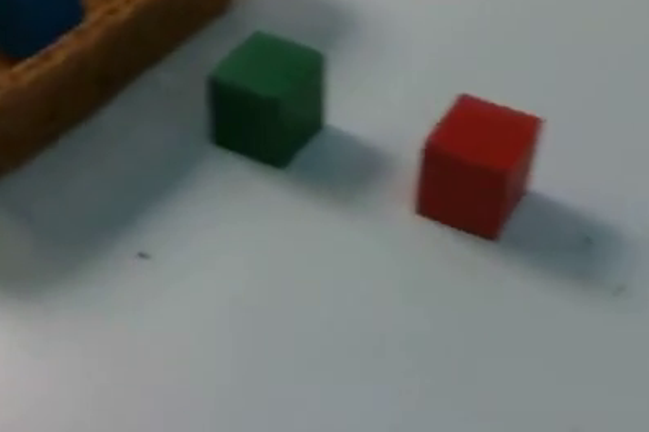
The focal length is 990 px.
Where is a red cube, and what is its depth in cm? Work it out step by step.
Position in the image: (479, 153)
Opposite edges: (456, 226), (496, 105)
Size in pixels = √((496 - 456)² + (226 - 105)²) = 127 px
Physical size ≈ 6.8 cm
Distance = focal length × physical size / size in pixels = 990 × 6.8 / 127 = 53.0 cm
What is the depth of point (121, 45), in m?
0.59
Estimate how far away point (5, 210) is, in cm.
55.8
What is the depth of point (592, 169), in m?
0.58
